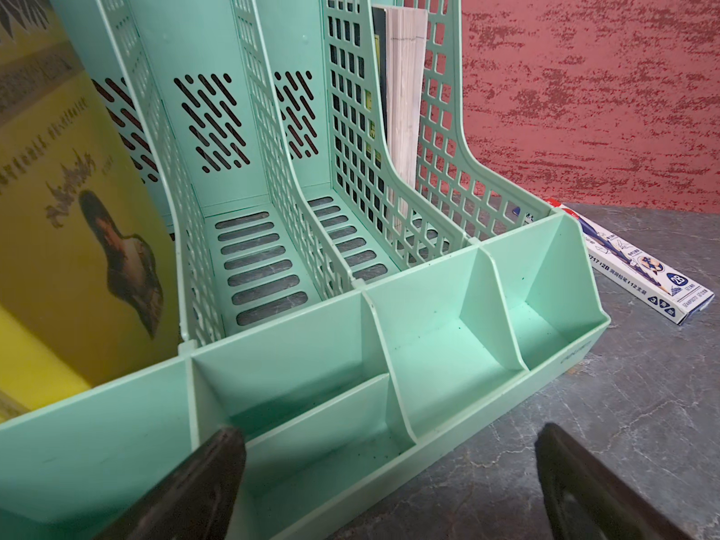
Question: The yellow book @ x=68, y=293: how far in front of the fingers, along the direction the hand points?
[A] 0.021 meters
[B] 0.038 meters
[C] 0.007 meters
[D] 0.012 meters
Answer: B

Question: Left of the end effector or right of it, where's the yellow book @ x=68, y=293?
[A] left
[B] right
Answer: A

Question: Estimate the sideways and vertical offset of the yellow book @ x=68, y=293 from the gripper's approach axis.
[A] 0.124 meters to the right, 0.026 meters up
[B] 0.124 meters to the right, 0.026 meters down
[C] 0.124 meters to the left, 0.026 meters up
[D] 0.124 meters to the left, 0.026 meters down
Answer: C

